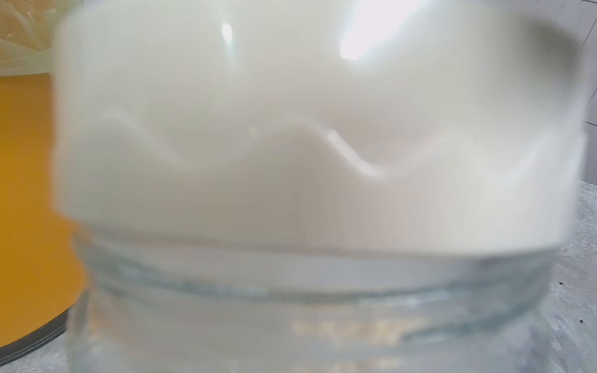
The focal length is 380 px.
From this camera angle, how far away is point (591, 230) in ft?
1.326

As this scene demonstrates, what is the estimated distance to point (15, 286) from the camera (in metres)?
0.241

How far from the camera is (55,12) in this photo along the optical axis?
8.20 inches

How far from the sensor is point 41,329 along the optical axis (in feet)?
0.868

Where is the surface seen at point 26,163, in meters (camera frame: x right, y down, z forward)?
(-0.160, -0.011, 0.225)

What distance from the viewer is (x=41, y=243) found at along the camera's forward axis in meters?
0.247

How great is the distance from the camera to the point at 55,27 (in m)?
0.211

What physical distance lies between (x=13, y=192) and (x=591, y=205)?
1.828ft

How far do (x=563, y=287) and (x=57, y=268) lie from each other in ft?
1.401

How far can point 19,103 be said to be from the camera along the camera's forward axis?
21.2 centimetres

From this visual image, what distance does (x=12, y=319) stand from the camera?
24.8cm

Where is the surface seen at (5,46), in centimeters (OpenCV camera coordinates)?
(-14.2, -6.3, 19.1)

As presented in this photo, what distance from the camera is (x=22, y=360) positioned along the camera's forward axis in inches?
10.18

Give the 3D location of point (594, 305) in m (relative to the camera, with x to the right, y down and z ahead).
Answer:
(0.268, 0.102, 0.327)
